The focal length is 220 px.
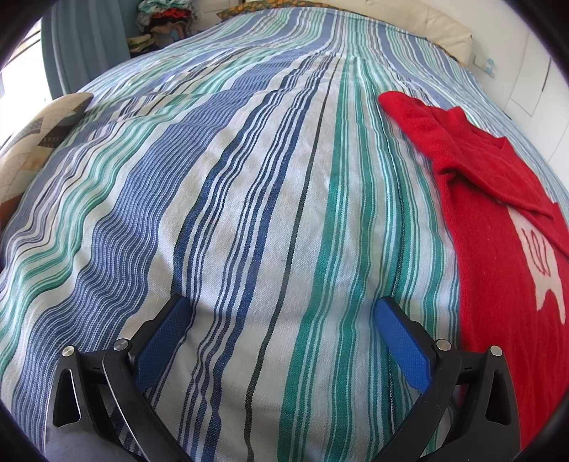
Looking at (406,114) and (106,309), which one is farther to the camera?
(406,114)

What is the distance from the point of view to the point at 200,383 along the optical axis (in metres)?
0.07

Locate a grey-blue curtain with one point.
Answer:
[89, 38]

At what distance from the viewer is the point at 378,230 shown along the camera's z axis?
10.7 centimetres

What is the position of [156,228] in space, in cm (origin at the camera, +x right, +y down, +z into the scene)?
(-6.7, -0.4, 10.5)

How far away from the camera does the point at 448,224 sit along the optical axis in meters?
0.11

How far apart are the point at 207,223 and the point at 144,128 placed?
0.14 metres

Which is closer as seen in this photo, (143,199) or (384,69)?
(143,199)

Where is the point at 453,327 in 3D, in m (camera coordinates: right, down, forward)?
(0.087, 0.047, 0.078)

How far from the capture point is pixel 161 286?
8.9cm

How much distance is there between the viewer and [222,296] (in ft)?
0.29

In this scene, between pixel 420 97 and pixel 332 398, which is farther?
pixel 420 97

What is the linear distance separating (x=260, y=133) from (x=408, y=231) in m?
0.12

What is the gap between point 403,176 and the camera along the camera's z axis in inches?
5.27

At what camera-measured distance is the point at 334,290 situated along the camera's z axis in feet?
0.30

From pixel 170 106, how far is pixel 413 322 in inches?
11.40

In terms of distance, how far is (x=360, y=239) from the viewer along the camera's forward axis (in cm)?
10.4

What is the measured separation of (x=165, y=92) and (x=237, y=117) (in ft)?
0.58
